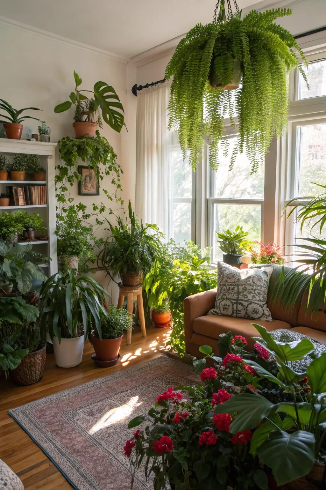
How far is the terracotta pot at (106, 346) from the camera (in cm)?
337.3
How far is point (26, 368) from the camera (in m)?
3.092
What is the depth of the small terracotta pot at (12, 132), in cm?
346.9
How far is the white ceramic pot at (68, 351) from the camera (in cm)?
336.3
